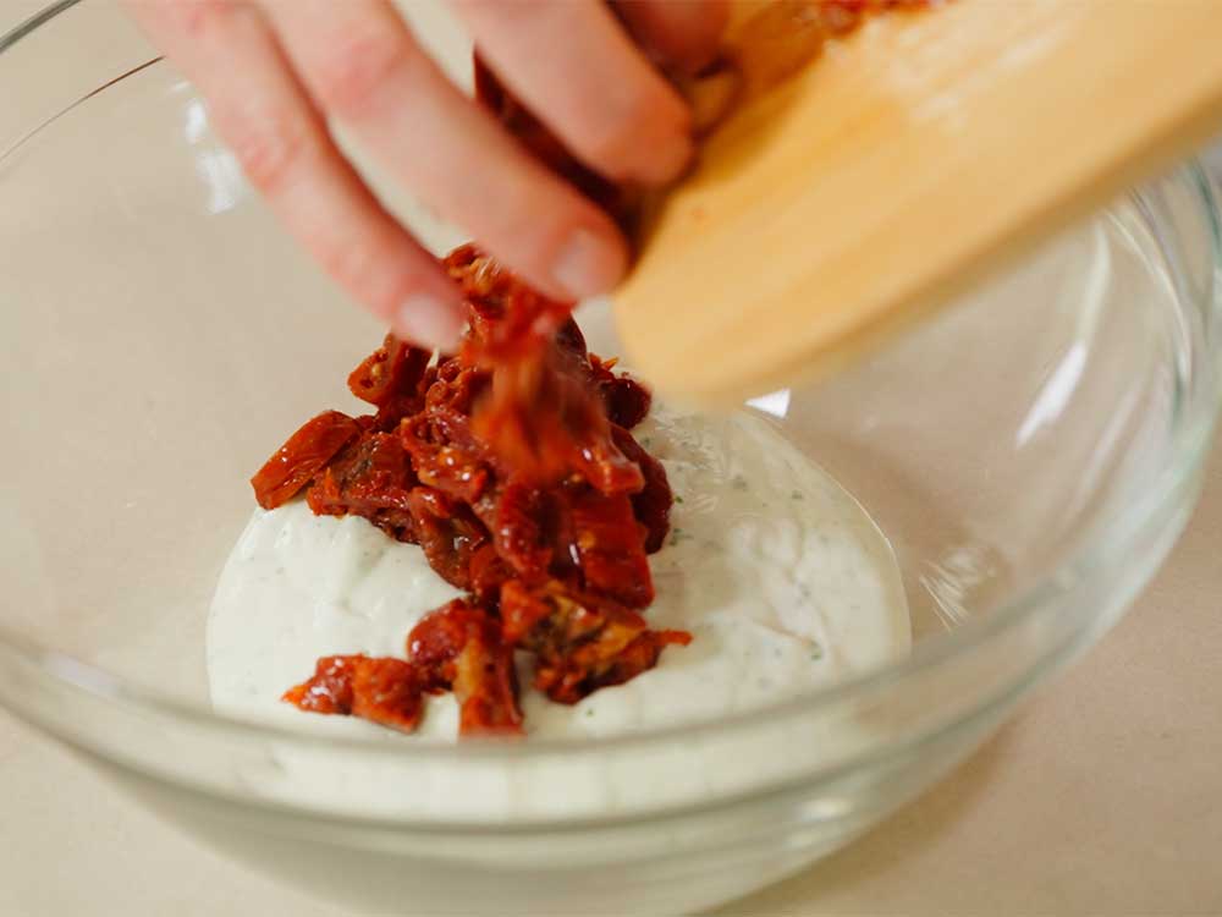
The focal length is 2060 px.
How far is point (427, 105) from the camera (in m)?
0.298
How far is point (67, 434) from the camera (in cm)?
43.0
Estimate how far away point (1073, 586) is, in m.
0.314
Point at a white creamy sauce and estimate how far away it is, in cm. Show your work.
Position in the image: (711, 583)
Edge pixels: (208, 637), (897, 569)
Size in the image = √((897 − 208)² + (637 − 569)²) = 692 px
Actual size ≈ 13.0 cm
Depth = focal length × actual size / size in the image = 2060 × 13.0 / 692 = 38.7 cm
